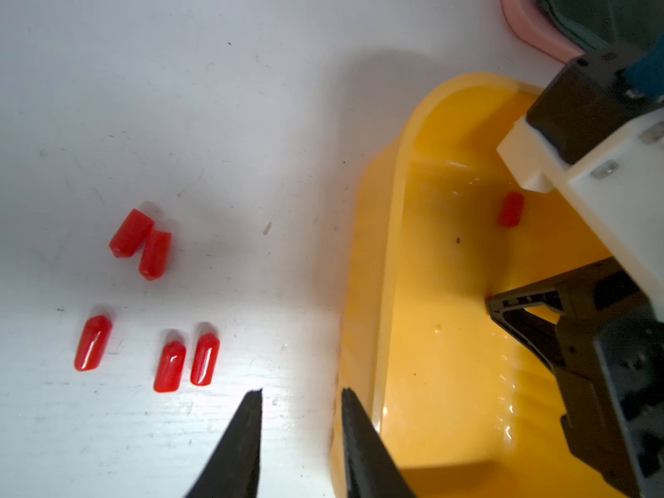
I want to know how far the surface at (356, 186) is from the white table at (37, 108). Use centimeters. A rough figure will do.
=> Roughly 17 cm.
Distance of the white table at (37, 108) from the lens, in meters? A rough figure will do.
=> Roughly 0.12 m.
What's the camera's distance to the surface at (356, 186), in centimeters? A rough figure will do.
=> Roughly 18 cm.
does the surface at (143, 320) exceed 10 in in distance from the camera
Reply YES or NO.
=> NO.
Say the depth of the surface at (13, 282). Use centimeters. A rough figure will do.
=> Roughly 12 cm.
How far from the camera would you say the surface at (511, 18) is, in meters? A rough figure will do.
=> Roughly 0.21 m.
